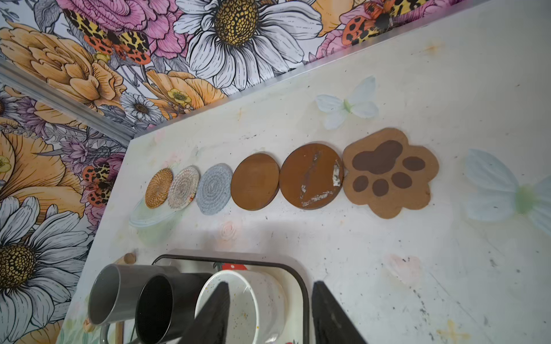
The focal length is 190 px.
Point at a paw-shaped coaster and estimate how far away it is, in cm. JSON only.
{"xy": [393, 168], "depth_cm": 26.9}
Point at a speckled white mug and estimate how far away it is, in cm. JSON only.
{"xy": [257, 296], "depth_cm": 20.9}
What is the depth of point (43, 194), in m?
0.57
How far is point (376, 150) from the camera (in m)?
0.29
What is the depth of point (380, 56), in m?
0.35
